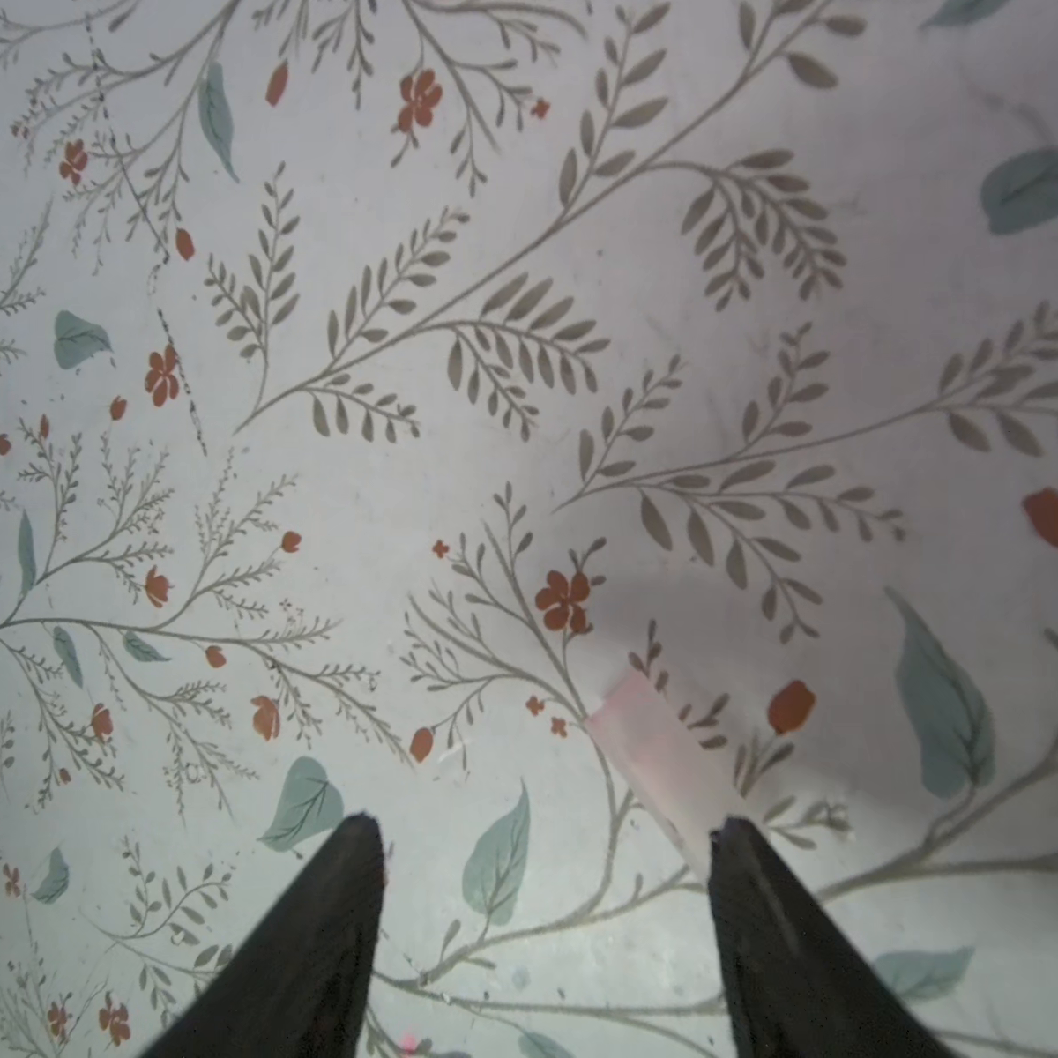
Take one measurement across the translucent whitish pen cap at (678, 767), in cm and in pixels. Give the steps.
Physical span ~ 1.6 cm
Opposite edges: (639, 798), (702, 750)
Apparent span = sqrt((702 - 639)**2 + (798 - 750)**2) = 79 px
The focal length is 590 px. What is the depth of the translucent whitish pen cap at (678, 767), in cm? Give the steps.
Depth = focal length * physical span / apparent span = 590 * 1.6 / 79 = 11.9 cm
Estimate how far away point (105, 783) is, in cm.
19.7
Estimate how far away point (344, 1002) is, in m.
0.08
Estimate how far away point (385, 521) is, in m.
0.15
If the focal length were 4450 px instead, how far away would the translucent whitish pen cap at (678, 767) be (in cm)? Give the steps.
Depth = focal length * physical span / apparent span = 4450 * 1.6 / 79 = 90.1 cm
